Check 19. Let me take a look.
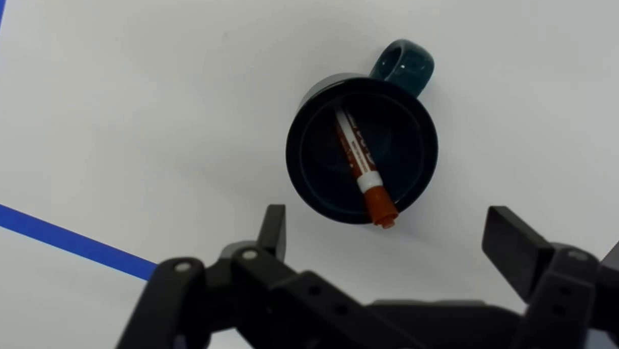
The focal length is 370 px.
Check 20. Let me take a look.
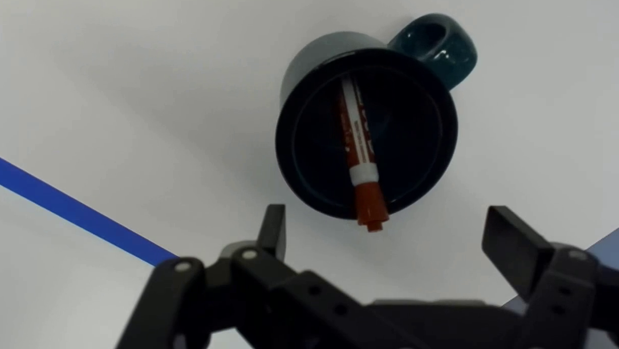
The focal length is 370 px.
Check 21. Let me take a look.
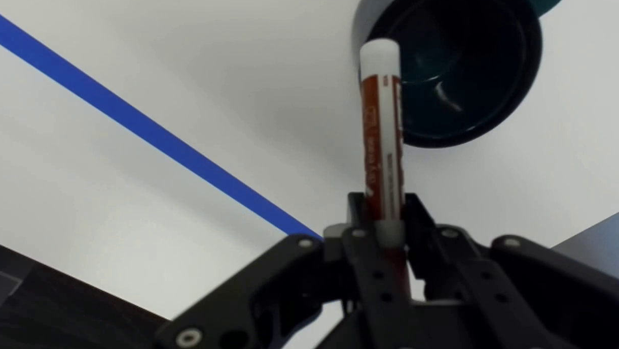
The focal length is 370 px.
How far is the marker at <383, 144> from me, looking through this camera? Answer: The depth is 0.152 m.
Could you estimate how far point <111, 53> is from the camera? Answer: Maybe 0.299 m.
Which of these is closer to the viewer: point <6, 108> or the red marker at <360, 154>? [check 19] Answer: Should be the red marker at <360, 154>.
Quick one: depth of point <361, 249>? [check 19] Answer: It's roughly 0.379 m from the lens.
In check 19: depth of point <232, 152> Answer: Roughly 0.341 m from the viewpoint.
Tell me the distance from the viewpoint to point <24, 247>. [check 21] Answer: Estimated at 0.435 m.
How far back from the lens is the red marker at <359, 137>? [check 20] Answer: Depth: 0.225 m.
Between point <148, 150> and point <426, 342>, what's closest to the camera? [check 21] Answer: Going with point <426, 342>.
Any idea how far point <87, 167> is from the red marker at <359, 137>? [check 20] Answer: roughly 0.219 m
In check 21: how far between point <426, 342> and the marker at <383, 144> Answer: The distance is about 0.092 m.
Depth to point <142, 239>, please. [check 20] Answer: 0.335 m from the camera.
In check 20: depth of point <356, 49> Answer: Roughly 0.185 m from the viewpoint.
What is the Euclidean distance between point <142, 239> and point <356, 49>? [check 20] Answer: Best guess: 0.259 m.
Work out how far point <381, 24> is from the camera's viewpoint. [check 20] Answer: About 0.261 m.
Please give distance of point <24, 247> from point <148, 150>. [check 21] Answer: That's roughly 0.224 m.
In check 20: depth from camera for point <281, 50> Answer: I'd say 0.264 m.
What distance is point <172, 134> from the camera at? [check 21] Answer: It's about 0.342 m away.
